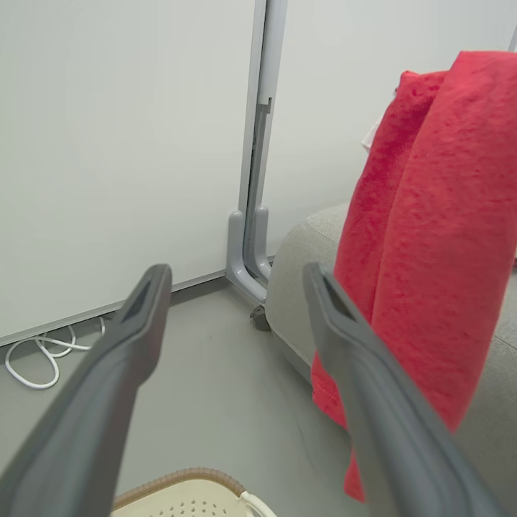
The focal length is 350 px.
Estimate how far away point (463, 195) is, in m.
0.163
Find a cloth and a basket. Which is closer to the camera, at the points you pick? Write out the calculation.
Cloth: at (483, 133), depth: about 15.9 cm
Basket: at (196, 492), depth: about 39.0 cm
Depths: 15.9 < 39.0
Closer to the camera: cloth
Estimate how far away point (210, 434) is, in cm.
59.4
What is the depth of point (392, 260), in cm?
18.9
